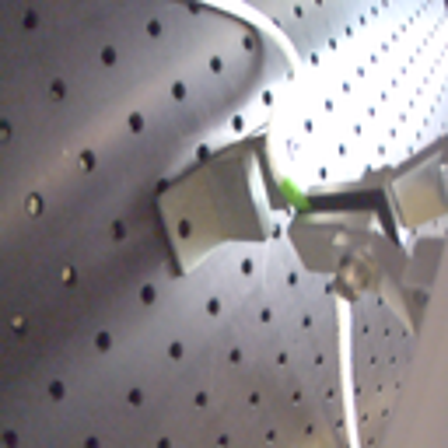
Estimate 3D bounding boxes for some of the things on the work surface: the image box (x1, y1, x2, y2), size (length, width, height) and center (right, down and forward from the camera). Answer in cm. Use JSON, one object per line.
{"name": "silver metal bracket", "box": [158, 144, 273, 273], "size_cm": [5.1, 2.9, 2.9], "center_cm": [0.1, -0.6, 15.9]}

